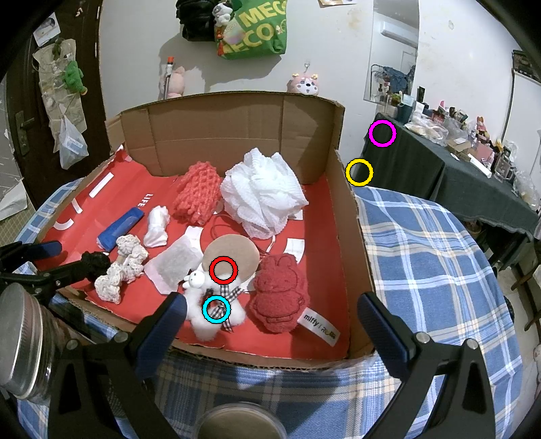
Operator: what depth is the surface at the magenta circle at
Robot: 865 millimeters.
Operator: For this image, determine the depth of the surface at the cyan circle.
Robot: 149 millimeters.
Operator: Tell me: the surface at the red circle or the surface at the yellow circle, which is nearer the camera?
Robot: The surface at the red circle.
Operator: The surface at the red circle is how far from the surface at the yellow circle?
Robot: 1233 millimeters.
